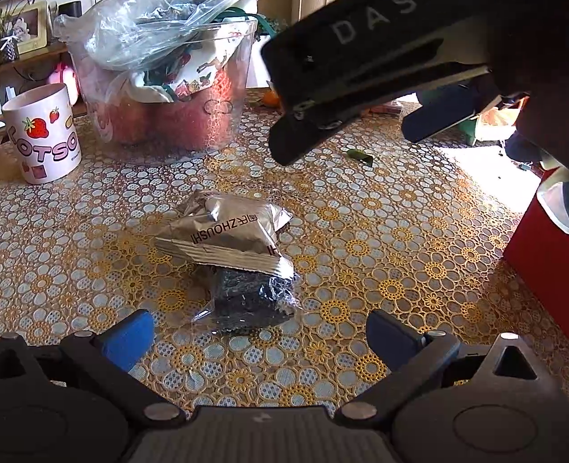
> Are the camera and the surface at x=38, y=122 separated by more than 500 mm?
No.
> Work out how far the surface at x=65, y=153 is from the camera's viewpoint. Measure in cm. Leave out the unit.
29.8
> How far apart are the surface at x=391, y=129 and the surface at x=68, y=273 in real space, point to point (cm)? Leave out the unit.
43.8
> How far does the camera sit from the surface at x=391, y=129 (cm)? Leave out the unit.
45.6
